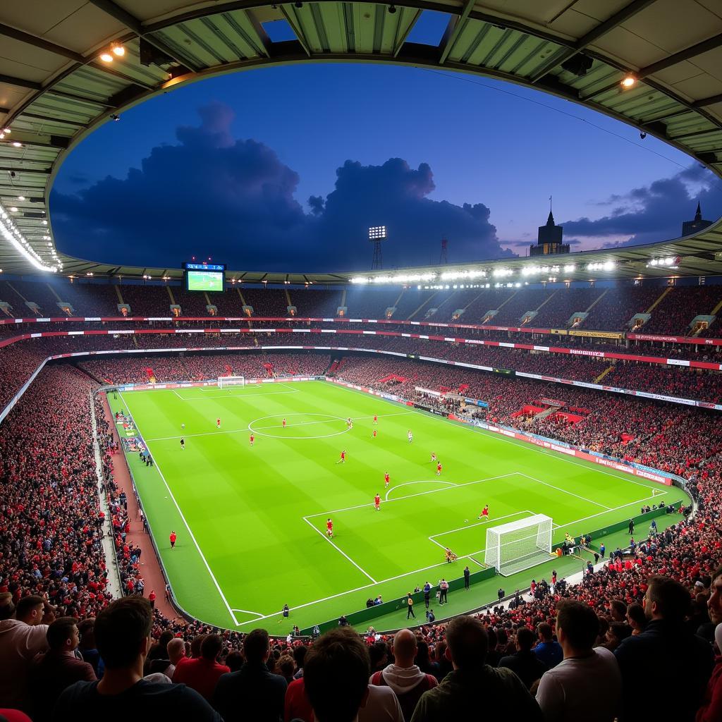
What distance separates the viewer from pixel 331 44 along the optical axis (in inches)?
324

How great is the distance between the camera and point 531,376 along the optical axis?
51.2m

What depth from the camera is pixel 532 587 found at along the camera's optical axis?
2048 cm

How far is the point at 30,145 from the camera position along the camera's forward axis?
539 inches

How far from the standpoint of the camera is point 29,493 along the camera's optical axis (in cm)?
2262

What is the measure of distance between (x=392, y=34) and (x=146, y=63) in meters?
3.90

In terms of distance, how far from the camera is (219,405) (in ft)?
183

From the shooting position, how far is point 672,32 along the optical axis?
23.2 feet

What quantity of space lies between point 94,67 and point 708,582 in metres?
16.7

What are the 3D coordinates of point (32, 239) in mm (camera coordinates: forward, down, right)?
(30578, -7307, -19719)

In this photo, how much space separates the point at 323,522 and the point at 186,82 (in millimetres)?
22390

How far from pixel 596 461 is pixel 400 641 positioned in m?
37.6

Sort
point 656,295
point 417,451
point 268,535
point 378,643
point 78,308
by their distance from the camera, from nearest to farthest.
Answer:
1. point 378,643
2. point 268,535
3. point 417,451
4. point 656,295
5. point 78,308

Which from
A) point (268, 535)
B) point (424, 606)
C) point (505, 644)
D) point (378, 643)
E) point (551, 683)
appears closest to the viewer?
point (551, 683)

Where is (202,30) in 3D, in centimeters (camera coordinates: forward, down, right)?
(762, -495, -238)

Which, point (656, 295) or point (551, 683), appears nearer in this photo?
point (551, 683)

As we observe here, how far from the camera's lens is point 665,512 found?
2816cm

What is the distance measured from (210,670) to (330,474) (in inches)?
1159

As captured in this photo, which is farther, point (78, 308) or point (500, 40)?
point (78, 308)

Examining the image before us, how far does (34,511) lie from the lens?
21234 mm

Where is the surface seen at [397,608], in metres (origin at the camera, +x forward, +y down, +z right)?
(19.77, 9.60, 1.41)

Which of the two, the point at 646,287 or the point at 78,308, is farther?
the point at 78,308

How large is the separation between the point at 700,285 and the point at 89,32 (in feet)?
166
